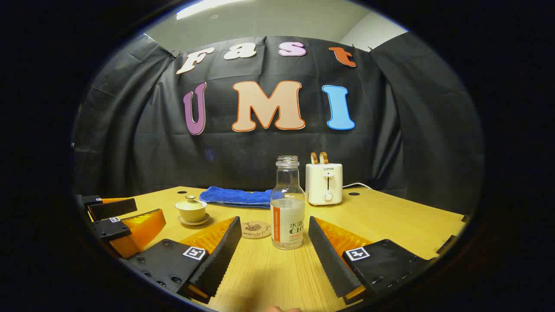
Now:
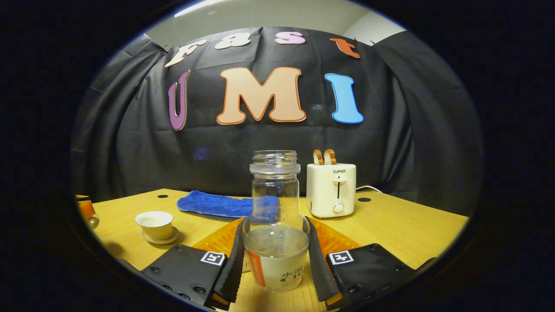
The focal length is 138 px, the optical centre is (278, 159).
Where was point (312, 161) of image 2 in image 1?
[310, 161]
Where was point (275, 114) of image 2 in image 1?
[280, 123]
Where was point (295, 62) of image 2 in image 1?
[296, 75]
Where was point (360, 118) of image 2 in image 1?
[352, 125]
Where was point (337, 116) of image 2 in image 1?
[331, 124]
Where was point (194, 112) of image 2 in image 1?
[210, 119]
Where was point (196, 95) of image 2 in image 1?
[211, 103]
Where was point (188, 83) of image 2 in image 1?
[205, 94]
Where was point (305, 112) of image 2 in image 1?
[304, 121]
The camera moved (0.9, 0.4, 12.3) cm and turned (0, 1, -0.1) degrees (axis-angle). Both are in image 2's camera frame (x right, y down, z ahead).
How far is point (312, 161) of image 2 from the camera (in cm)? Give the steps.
Match in image 1: (310, 161)
Lens distortion: small
Corrected for the turn = (310, 161) rotated by (0, -1, 0.1) degrees = (307, 161)
Shift in x = 307 − 312 = -5 px, too small to triangulate
Depth by eye ≈ 51.3 cm
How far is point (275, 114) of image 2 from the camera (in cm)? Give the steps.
Match in image 1: (280, 123)
Lens distortion: too large to triangulate
Depth by eye ≈ 48.7 cm
